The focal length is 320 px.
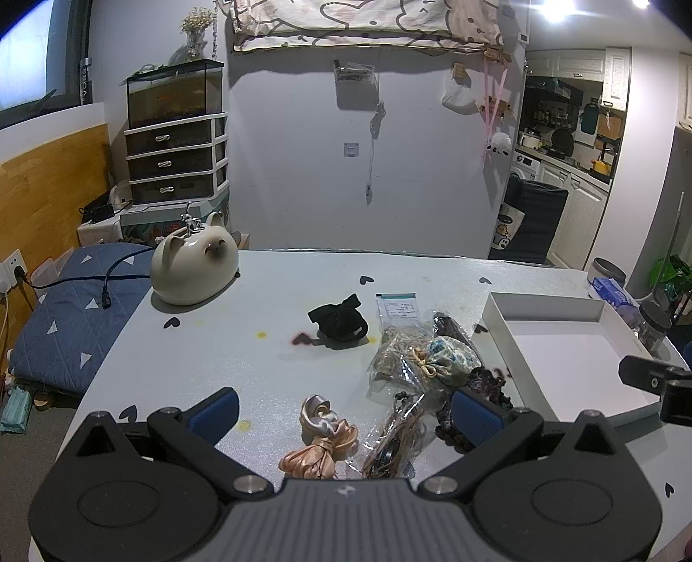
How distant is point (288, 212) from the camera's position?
4.048 ft

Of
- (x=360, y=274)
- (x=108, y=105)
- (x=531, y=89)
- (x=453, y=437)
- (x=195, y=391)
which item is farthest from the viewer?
(x=531, y=89)

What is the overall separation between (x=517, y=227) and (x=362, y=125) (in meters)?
0.855

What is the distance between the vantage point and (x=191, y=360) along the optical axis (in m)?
0.411

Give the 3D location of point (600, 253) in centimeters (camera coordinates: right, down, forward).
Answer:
(172.4, -41.8, 163.1)

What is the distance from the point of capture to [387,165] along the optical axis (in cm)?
113.1

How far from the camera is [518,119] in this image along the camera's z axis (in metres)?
0.987

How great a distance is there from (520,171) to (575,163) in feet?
1.875

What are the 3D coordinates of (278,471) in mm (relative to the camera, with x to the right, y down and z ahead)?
(-68, 162, 300)

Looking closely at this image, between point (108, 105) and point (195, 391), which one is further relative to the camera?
point (108, 105)

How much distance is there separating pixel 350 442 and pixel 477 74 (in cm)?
127.0

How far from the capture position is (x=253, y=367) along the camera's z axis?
41.3cm

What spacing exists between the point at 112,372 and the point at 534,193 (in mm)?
1621

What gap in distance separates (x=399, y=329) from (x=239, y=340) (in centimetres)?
23.3

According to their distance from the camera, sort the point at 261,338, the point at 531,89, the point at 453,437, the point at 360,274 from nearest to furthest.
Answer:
the point at 453,437, the point at 261,338, the point at 360,274, the point at 531,89

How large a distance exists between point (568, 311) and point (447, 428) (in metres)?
0.399

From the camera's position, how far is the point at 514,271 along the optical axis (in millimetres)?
675

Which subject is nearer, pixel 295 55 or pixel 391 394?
pixel 391 394

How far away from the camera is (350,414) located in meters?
0.367

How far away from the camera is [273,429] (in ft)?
1.123

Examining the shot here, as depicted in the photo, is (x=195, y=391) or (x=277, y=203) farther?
(x=277, y=203)

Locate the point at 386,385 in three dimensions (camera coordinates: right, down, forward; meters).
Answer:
(0.053, 0.090, 0.404)

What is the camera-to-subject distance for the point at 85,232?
851 mm
